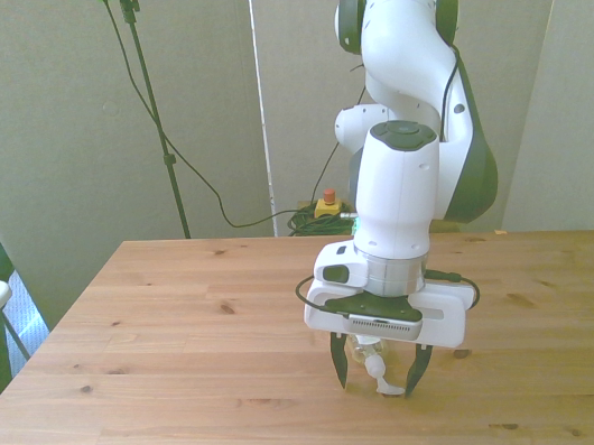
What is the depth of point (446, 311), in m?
0.517
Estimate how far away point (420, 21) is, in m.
0.599
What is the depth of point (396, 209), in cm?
44.8
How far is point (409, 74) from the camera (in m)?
0.612
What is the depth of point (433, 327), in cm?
53.1
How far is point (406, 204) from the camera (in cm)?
44.5
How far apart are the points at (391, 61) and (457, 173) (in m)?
0.210
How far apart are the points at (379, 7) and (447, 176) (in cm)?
28.8
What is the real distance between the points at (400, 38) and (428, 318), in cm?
37.7
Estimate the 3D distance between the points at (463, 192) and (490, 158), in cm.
5.2
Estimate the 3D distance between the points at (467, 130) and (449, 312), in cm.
22.9
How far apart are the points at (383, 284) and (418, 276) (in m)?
0.041
